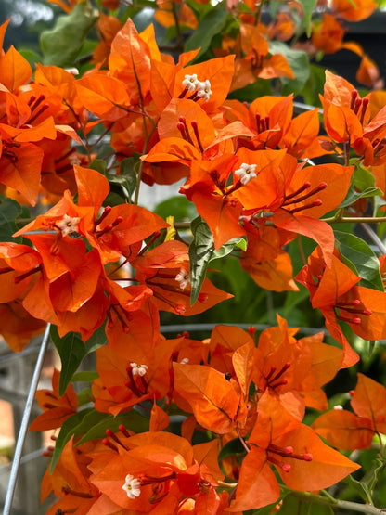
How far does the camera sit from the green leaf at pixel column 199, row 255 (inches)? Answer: 19 in
